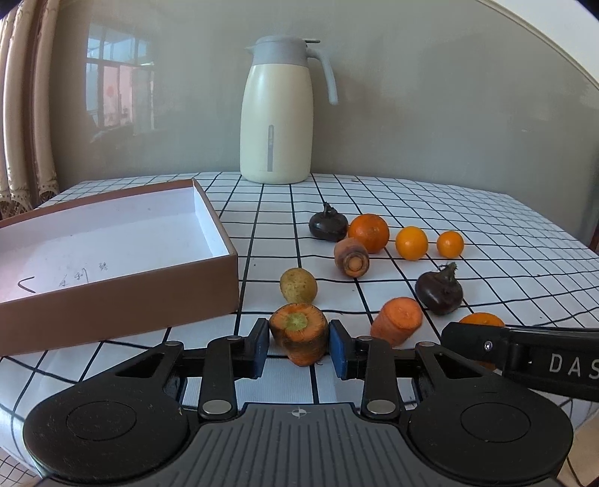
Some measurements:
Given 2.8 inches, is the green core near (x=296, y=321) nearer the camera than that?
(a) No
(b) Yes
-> a
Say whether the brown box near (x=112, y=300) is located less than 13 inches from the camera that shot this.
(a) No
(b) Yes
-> b
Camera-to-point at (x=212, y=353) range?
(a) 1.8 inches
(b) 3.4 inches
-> b
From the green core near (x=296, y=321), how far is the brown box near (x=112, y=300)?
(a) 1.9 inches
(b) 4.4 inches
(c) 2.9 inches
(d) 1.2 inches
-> b
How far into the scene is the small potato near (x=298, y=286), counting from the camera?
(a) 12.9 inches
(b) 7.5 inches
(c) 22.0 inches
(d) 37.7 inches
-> b
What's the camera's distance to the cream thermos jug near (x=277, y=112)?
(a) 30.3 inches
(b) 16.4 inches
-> b
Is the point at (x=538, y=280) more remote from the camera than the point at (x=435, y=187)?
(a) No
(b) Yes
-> a
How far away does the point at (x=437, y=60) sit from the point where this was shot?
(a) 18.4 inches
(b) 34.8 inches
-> a
